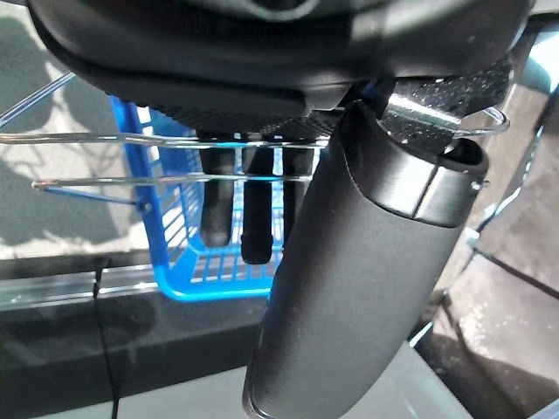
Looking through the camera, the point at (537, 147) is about 79.5 cm away.
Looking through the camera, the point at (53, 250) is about 61.1 cm away.
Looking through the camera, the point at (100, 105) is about 53.4 cm away.
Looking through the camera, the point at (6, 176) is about 52.6 cm away.
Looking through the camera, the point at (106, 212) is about 61.8 cm away.
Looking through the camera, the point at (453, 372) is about 97.5 cm away.
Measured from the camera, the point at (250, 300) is 68.5 cm away.
